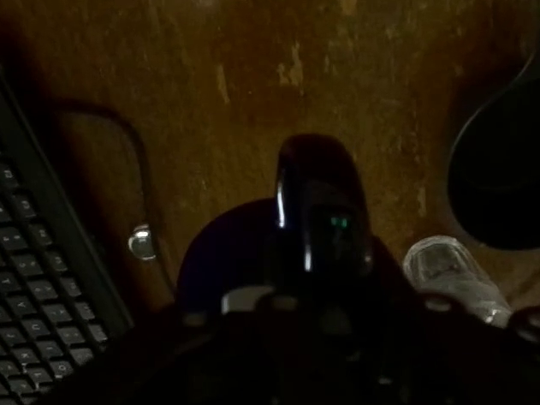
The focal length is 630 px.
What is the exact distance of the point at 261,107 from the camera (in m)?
0.312

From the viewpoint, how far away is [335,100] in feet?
1.021

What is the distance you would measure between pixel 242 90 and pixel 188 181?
6.0cm

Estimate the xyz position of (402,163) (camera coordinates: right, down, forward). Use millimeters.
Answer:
(68, -20, 334)

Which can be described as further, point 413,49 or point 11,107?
point 413,49

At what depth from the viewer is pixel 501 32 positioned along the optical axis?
29.6cm

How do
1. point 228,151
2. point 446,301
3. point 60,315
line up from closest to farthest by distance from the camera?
point 446,301 → point 228,151 → point 60,315

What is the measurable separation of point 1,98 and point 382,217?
20.7 centimetres

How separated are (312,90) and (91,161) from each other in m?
0.119

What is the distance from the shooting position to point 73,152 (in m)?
0.320

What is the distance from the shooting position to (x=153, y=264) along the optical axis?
0.363 metres

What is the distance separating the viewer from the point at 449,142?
30.1cm

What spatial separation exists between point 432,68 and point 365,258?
18.0 cm

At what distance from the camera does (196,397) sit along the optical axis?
117 mm

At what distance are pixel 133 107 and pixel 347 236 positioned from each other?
18.7cm

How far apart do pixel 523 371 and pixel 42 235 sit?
261mm

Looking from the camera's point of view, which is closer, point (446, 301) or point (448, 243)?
point (446, 301)

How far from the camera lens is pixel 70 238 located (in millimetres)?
319

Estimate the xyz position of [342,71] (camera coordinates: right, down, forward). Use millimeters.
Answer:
(34, -62, 303)

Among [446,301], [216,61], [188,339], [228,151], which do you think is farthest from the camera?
[228,151]

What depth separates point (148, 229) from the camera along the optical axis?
1.120ft

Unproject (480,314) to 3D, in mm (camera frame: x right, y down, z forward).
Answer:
(98, 53, 307)

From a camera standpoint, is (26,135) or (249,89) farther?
(249,89)
